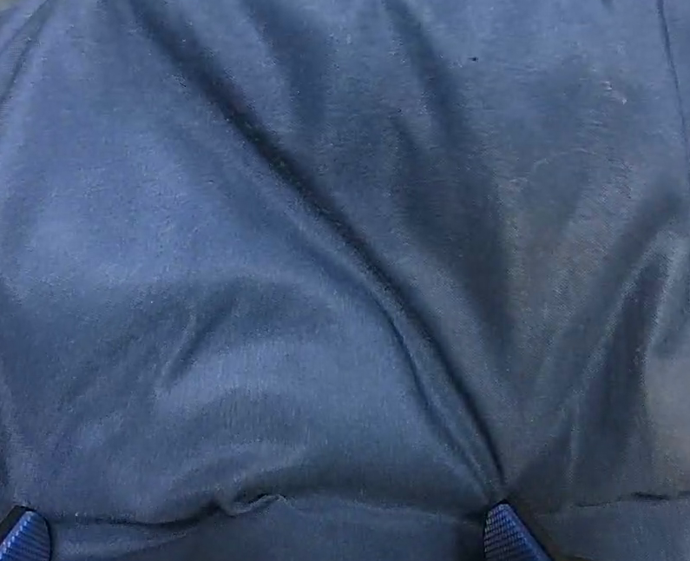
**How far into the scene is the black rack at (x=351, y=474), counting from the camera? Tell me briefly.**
I can't spot any black rack.

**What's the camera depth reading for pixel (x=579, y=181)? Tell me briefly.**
That's 101 millimeters.

